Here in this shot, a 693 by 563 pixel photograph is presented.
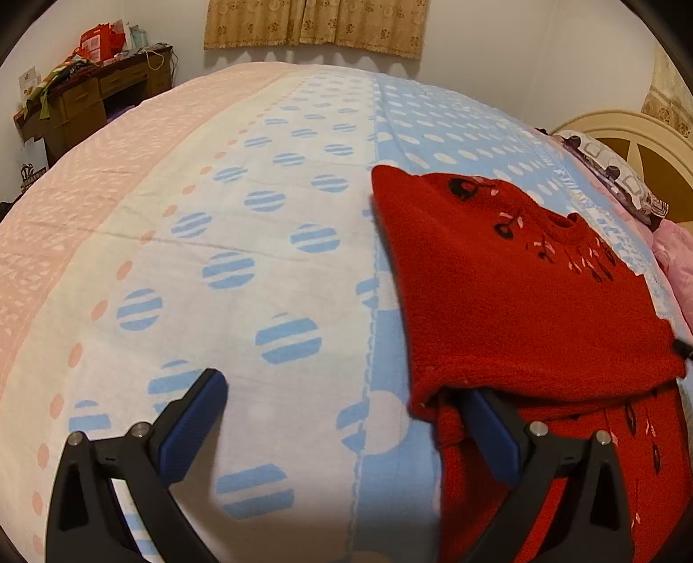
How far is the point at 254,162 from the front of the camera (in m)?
0.23

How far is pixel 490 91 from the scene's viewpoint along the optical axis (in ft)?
4.80

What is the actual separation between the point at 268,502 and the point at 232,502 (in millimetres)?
14

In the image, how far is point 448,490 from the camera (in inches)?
3.25

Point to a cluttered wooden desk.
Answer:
[96, 97]

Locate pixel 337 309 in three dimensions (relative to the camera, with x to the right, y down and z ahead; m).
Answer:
(-0.004, 0.014, 0.137)

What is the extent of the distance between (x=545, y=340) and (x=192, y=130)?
40.7 centimetres

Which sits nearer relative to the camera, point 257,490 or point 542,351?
point 257,490

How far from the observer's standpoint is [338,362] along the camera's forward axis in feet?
0.39

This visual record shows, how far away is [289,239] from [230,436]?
0.385 ft

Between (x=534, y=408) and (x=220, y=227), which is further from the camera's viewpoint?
(x=220, y=227)

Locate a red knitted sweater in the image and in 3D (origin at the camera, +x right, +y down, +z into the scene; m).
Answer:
(514, 311), at (0.083, 0.014, 0.116)

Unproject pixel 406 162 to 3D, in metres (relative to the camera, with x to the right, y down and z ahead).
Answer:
(0.064, -0.127, 0.267)

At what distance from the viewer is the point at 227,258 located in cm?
14.9

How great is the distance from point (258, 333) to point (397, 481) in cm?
9.0

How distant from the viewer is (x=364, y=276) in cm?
15.5

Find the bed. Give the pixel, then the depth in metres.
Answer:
(212, 257), 0.148 metres

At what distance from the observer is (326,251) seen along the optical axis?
164 millimetres

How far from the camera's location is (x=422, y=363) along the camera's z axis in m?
0.11
